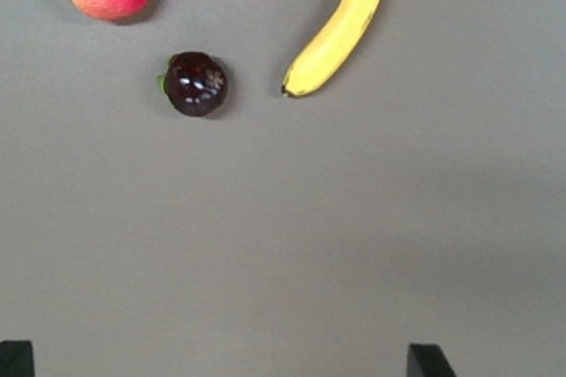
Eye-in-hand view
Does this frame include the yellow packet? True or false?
False.
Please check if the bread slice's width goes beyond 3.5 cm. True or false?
I can't spot any bread slice.
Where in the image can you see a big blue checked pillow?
This photo doesn't show any big blue checked pillow.
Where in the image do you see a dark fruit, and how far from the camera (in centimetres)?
196,84, 57.7 cm
